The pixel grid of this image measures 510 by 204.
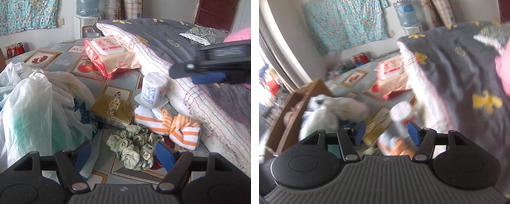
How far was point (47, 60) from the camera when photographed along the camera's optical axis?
0.453m

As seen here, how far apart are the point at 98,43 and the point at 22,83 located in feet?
0.962

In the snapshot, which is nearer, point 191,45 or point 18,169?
point 18,169

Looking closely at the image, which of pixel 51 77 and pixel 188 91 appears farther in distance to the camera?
pixel 188 91

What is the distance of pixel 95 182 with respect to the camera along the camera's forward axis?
0.198 metres

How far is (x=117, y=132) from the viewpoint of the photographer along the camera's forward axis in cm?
26.1

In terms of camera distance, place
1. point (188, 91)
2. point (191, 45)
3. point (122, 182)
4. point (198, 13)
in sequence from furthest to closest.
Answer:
1. point (198, 13)
2. point (191, 45)
3. point (188, 91)
4. point (122, 182)

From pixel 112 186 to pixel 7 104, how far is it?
0.176 metres

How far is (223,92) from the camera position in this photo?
333 millimetres

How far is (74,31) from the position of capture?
1.668 meters

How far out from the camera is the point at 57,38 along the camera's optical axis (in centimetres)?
162.1

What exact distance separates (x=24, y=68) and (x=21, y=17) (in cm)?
164.5

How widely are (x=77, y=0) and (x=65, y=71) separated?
1.400 m

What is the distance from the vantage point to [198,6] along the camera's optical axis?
2.137 m

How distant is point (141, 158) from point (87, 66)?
1.055 ft

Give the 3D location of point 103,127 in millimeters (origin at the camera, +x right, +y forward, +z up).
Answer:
(-41, 275, -48)

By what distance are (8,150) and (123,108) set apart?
8.01 inches

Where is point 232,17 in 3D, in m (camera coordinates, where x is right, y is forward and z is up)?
(1.718, 1.651, 1.387)

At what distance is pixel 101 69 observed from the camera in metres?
0.385

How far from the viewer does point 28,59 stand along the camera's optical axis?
464mm

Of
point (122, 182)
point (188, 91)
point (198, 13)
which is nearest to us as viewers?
point (122, 182)

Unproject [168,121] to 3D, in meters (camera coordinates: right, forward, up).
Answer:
(0.075, 0.251, -0.034)

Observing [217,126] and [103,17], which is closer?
[217,126]
